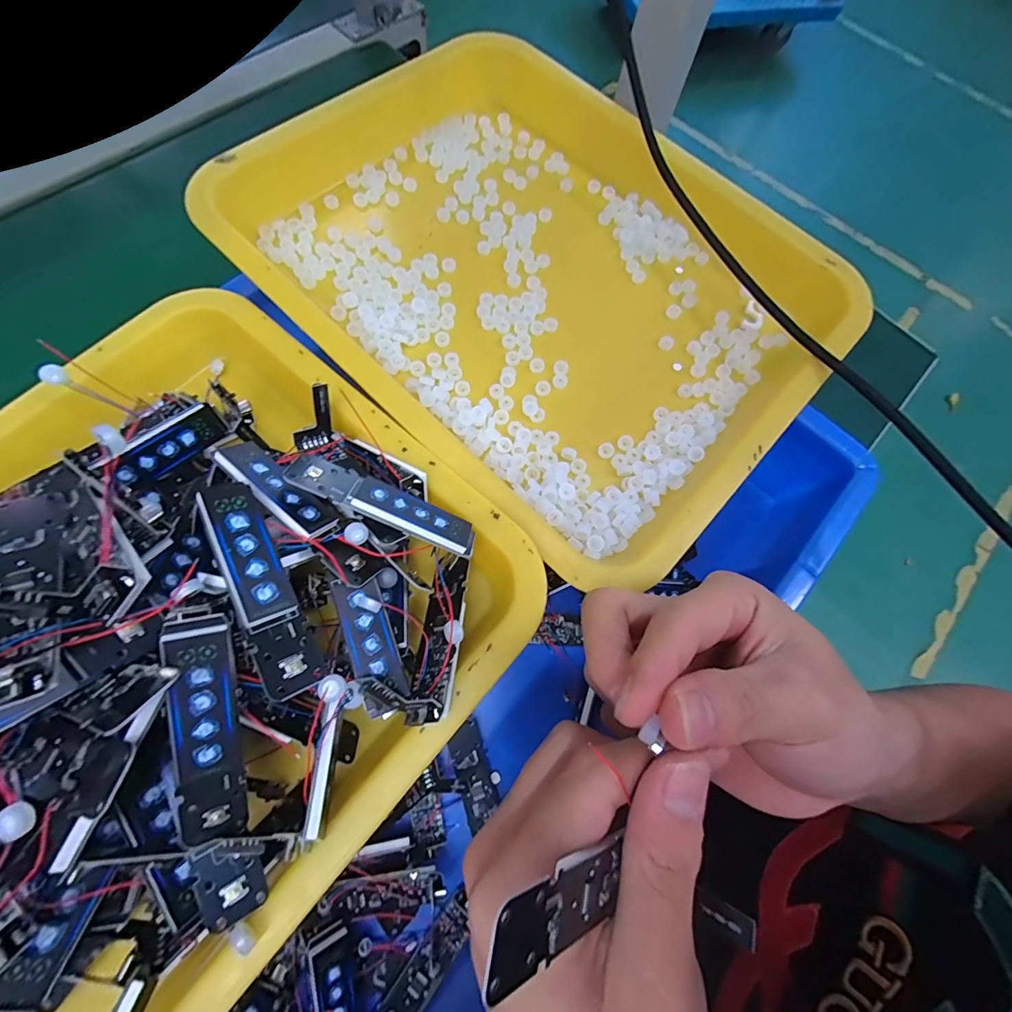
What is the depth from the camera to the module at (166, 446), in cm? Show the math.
Edge pixels: (117, 480), (219, 415)
Physical size across the view ≈ 5.3 cm
Size in pixels = √((219 − 117)² + (480 − 415)²) = 121 px
Focal length ≈ 440 px
Depth = focal length × physical size ÷ size in pixels = 440 × 5.3 ÷ 121 = 19.3 cm
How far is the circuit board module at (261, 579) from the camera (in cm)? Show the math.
Edge pixels: (217, 484), (300, 693)
Physical size across the view ≈ 7.9 cm
Size in pixels = √((300 − 217)² + (693 − 484)²) = 225 px
Depth = focal length × physical size ÷ size in pixels = 440 × 7.9 ÷ 225 = 15.4 cm
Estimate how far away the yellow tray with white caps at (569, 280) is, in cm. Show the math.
Edge pixels: (213, 157), (687, 550)
Physical size across the view ≈ 36.9 cm
Size in pixels = √((687 − 213)² + (550 − 157)²) = 616 px
Depth = focal length × physical size ÷ size in pixels = 440 × 36.9 ÷ 616 = 26.4 cm
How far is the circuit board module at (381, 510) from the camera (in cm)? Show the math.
Edge pixels: (290, 464), (474, 542)
Physical size across the view ≈ 8.2 cm
Size in pixels = √((474 − 290)² + (542 − 464)²) = 200 px
Depth = focal length × physical size ÷ size in pixels = 440 × 8.2 ÷ 200 = 18.0 cm
